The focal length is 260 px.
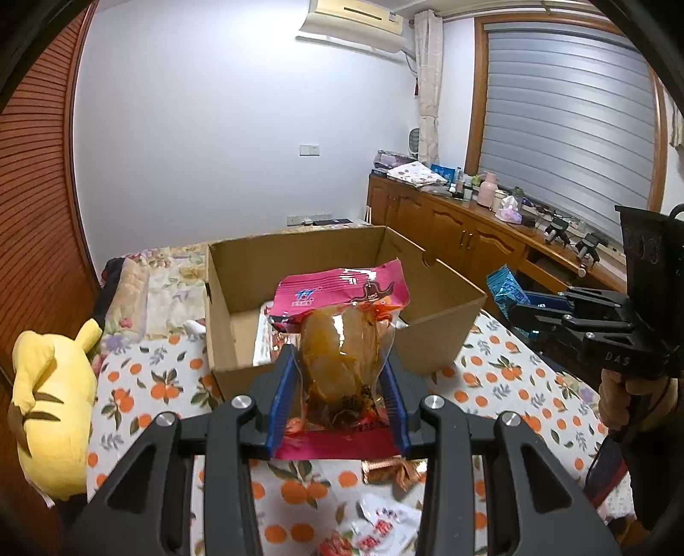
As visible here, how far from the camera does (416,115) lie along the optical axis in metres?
2.105

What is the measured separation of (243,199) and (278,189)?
11.49 inches

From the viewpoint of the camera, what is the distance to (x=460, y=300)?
325 mm

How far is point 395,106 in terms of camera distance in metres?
1.983

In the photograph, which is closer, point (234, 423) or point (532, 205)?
point (234, 423)

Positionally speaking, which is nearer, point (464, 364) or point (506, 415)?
point (506, 415)

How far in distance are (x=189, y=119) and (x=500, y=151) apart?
225.5cm

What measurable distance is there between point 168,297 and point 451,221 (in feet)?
5.277

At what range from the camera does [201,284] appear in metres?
0.964

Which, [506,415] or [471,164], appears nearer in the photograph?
[506,415]

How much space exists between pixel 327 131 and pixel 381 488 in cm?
222.6

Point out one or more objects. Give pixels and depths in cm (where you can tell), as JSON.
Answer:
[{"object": "open cardboard box", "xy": [444, 312], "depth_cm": 25.1}, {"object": "wooden cabinet", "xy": [462, 231], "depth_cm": 149.5}, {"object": "yellow plush toy", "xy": [51, 406]}, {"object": "pink-topped clear snack pack", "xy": [342, 337]}, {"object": "orange-print sheet", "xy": [500, 376], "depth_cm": 33.0}]

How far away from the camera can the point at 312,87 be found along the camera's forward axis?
1.627 m

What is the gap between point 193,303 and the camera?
0.846 m

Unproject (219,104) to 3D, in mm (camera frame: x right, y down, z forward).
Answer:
(-860, -1278, 1408)

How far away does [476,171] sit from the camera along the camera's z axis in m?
1.727

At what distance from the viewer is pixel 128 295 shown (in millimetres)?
676

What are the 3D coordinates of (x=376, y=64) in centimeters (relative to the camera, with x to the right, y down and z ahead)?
(32.2, -192.6, 168.9)
